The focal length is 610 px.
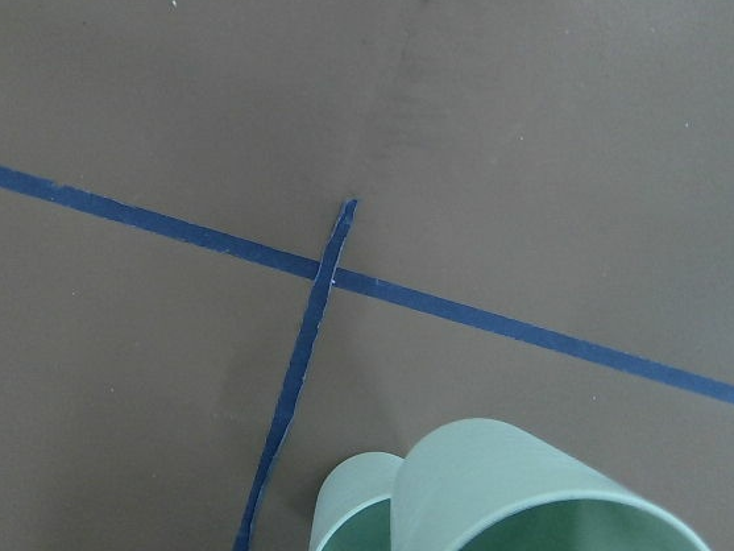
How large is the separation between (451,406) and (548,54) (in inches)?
7.30

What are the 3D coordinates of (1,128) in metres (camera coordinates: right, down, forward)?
(-0.169, -0.068, 0.280)

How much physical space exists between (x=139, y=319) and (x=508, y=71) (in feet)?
0.72

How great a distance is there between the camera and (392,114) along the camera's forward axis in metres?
0.30

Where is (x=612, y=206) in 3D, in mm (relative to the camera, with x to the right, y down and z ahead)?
(127, -36, 319)

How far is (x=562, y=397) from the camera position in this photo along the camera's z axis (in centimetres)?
32.0

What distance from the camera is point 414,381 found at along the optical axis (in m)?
0.31

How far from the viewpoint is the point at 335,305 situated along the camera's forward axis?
30.3 cm

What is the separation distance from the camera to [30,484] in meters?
0.29

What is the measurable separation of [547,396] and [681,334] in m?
0.08

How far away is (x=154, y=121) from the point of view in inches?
11.37

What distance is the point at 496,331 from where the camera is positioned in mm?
313

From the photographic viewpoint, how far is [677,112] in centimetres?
32.2

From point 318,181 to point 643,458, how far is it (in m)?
0.23

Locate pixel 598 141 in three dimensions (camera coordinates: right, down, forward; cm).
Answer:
(11.9, -6.9, 31.7)

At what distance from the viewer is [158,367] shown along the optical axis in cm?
29.3

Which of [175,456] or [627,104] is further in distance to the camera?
[627,104]

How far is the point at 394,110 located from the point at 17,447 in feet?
0.80

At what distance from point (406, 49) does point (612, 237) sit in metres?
0.14

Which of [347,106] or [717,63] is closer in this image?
[347,106]

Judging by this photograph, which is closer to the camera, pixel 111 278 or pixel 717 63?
pixel 111 278
